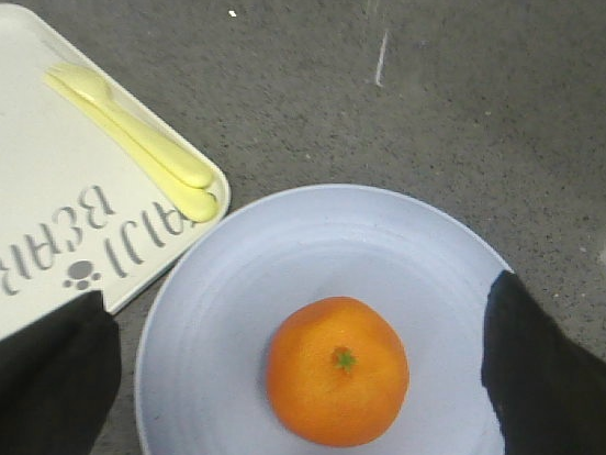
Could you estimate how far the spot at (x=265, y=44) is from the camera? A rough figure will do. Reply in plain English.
Measured from the camera, the spot at (x=265, y=44) is 44 centimetres away.
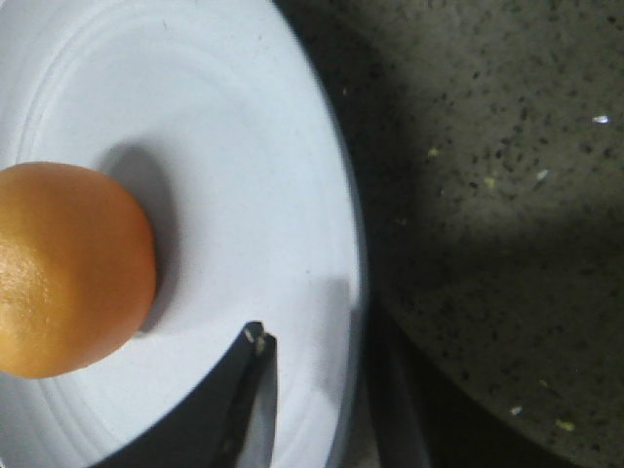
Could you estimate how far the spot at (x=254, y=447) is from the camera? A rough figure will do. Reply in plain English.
Measured from the camera, the spot at (x=254, y=447) is 9 centimetres away.
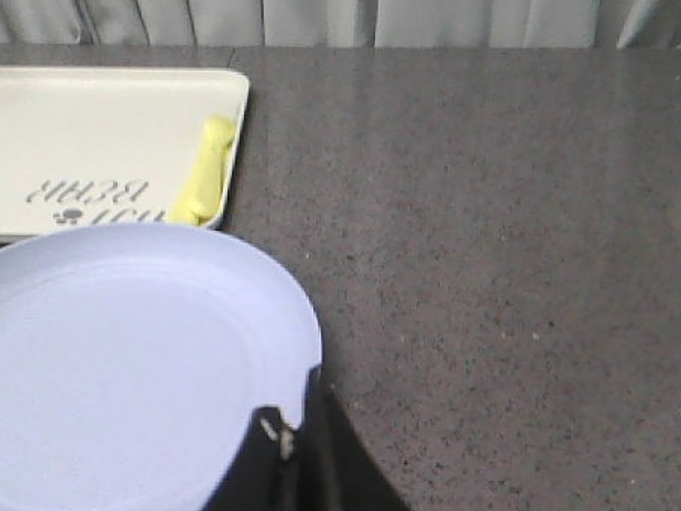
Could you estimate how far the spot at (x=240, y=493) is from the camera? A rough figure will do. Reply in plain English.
Measured from the camera, the spot at (x=240, y=493) is 8 centimetres away.
